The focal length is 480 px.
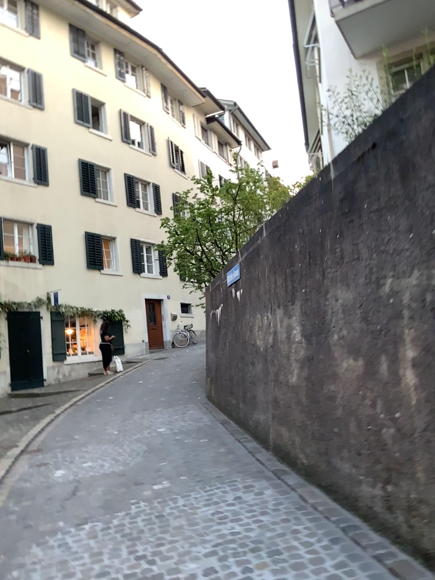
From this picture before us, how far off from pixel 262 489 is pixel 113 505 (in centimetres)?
125

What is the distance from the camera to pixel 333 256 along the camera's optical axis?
368 cm

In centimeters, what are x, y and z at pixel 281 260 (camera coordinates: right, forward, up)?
(65, 484, 23)

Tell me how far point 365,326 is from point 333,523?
131 centimetres

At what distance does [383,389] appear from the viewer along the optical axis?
2.96m

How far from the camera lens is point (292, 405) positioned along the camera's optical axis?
444 cm

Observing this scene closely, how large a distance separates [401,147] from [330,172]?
38.6 inches

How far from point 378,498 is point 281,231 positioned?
2.68 meters

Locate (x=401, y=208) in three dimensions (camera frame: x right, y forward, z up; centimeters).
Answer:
(107, 280, 44)

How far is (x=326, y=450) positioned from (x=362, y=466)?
0.57m

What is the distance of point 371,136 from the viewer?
3096 millimetres

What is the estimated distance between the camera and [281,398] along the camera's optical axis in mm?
4730

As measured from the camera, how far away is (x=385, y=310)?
296 centimetres

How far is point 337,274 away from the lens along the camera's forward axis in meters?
3.60

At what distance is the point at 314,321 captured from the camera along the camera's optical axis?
3.99 metres

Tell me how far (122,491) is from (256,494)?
1.25 meters

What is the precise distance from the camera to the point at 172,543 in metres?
3.18

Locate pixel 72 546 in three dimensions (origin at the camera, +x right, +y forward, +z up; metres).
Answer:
(-1.00, 3.34, -1.81)
